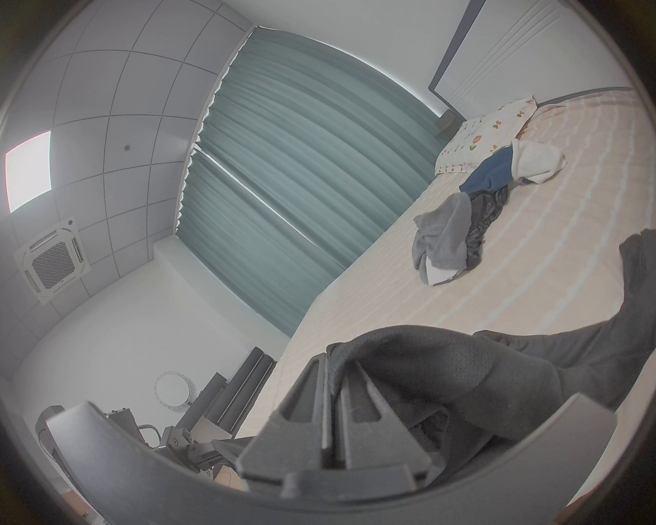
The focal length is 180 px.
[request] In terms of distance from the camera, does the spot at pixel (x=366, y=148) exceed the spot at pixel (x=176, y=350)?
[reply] Nope.
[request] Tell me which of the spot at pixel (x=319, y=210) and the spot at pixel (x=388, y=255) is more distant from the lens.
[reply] The spot at pixel (x=319, y=210).
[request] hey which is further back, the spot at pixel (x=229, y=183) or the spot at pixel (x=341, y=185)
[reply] The spot at pixel (x=229, y=183).
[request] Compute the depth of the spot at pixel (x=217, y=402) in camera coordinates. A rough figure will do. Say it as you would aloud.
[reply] One hundred fifty-five centimetres.
